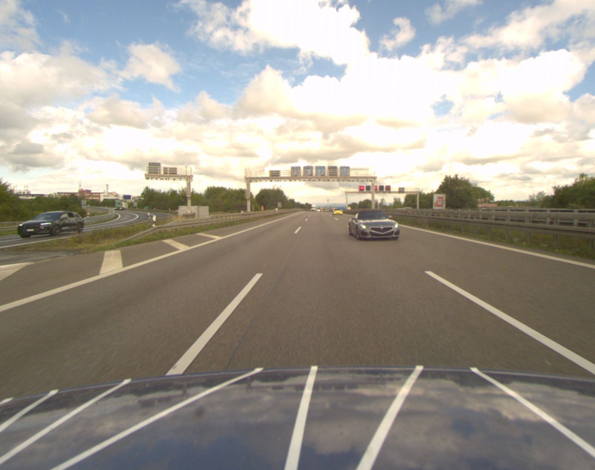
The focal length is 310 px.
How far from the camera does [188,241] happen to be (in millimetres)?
17479

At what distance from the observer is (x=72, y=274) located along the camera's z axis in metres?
9.21

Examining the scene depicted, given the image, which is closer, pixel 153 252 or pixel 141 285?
pixel 141 285

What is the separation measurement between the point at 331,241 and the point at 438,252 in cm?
558

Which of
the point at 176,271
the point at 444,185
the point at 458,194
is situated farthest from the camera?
the point at 444,185

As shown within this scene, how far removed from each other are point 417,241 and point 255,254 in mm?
7245

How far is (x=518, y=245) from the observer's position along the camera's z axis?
11230 millimetres

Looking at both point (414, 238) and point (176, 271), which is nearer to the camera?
point (176, 271)

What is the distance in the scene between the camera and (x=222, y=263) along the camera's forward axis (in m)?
9.90

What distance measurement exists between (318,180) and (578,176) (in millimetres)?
68833

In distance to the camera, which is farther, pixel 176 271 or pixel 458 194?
pixel 458 194

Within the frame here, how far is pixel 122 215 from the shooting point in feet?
235

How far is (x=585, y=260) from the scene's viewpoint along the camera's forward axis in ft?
26.3

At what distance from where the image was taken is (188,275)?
8.28 metres

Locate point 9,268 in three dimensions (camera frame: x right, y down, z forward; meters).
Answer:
(-9.11, 1.03, 10.57)

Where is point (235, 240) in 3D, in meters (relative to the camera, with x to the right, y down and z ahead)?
(-3.28, 0.24, 16.94)

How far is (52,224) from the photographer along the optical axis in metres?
21.9

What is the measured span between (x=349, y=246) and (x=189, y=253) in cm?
644

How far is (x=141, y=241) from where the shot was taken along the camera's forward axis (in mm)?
16484

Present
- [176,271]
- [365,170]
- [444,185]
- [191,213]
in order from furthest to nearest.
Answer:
[444,185] > [365,170] > [191,213] > [176,271]

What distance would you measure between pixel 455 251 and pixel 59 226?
82.1ft

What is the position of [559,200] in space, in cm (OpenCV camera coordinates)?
(6659, -867, 7456)

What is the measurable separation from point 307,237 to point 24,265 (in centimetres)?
1128
